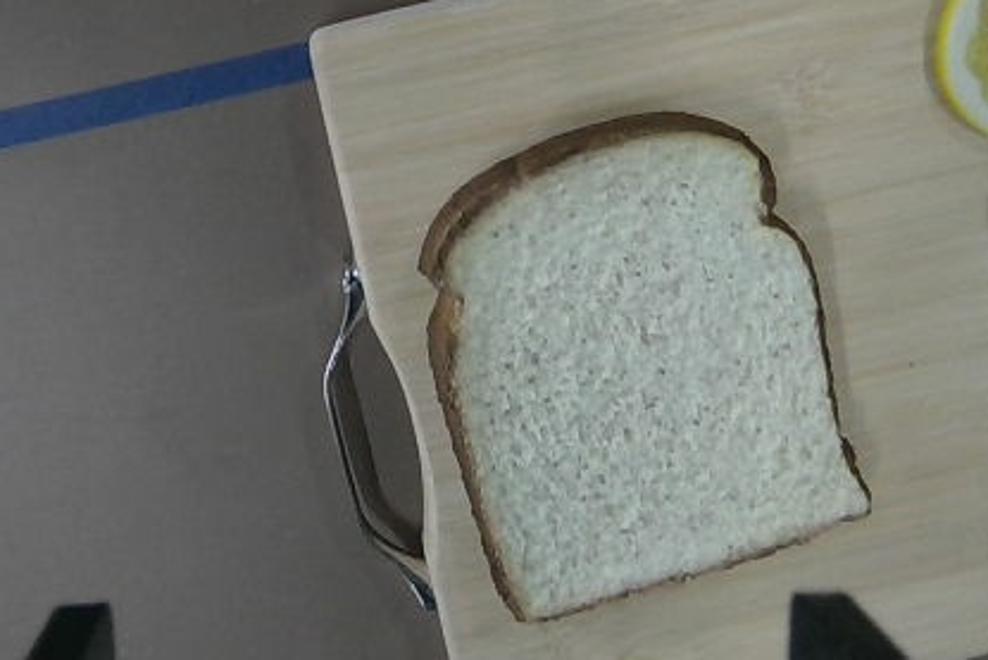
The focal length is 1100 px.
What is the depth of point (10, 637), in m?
0.342
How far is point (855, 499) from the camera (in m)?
0.312
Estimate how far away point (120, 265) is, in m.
0.305
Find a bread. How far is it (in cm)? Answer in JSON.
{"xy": [629, 353], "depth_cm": 30.6}
